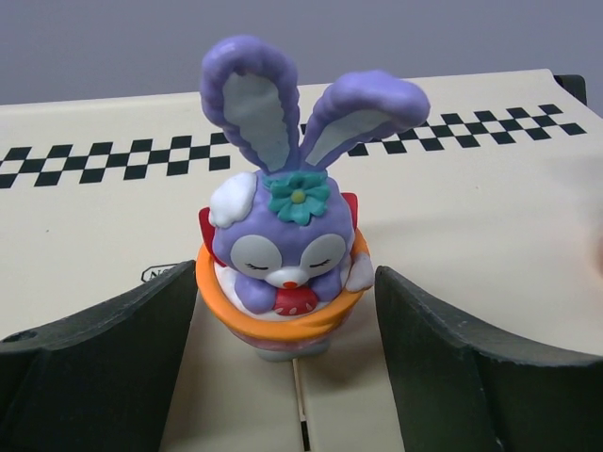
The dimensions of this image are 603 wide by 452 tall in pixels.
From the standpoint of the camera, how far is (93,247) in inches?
6.90

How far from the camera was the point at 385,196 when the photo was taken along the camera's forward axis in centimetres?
19.8

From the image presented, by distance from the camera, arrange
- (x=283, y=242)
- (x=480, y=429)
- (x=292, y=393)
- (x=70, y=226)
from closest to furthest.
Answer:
(x=480, y=429)
(x=283, y=242)
(x=292, y=393)
(x=70, y=226)

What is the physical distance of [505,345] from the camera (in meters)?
0.07

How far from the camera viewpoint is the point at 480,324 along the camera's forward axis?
8.7 cm

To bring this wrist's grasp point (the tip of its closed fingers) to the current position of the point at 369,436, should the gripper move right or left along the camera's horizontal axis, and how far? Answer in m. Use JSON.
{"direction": "right", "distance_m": 0.028}

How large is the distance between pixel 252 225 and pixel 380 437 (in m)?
0.08

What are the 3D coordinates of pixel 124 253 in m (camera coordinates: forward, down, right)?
(0.172, 0.012, -0.082)

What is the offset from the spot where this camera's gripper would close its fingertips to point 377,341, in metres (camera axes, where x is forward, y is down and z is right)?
(-0.008, 0.026, 0.035)

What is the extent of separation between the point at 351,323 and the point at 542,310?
7.9cm

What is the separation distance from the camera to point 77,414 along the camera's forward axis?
71 millimetres

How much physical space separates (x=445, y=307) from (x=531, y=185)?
5.74 inches

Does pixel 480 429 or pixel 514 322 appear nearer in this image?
pixel 480 429

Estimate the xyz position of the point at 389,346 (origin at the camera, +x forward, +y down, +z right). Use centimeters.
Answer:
(12.4, 4.0, 3.0)

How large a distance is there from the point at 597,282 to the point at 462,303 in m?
0.06

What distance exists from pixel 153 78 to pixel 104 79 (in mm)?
45

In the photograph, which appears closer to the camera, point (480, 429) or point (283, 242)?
point (480, 429)

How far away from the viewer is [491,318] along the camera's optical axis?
14.7cm

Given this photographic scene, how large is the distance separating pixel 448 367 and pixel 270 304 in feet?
0.15

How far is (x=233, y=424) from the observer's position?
0.12 m

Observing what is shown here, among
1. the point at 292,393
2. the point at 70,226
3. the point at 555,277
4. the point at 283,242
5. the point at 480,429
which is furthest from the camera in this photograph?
the point at 70,226

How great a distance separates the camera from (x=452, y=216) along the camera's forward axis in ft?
0.62

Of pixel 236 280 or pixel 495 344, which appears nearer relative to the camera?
pixel 495 344

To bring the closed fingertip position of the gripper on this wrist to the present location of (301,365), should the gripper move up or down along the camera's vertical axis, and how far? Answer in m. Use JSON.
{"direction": "down", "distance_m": 0.033}

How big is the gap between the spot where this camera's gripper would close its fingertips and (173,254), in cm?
5.8

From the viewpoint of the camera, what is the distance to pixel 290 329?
3.91 inches

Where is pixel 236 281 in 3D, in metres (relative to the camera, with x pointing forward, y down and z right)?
(0.103, 0.015, -0.018)
